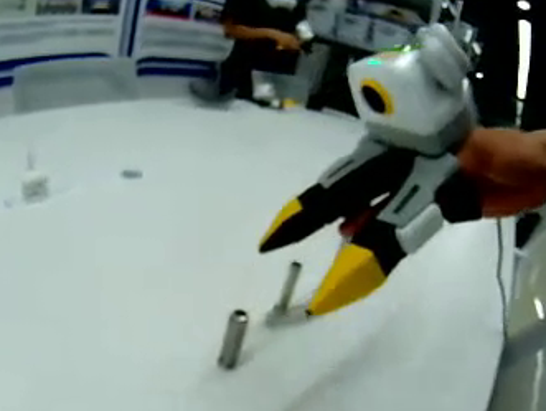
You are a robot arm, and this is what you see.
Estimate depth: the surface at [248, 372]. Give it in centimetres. Approximately 26.2 centimetres.
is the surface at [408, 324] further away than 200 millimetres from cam yes
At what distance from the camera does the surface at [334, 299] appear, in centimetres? Its depth is about 19.1 centimetres.
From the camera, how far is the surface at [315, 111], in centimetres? About 168.0 centimetres from the camera.
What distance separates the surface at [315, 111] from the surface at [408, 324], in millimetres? Close to 1439 millimetres.
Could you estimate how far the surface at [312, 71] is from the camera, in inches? I'd estimate 142.2 inches.
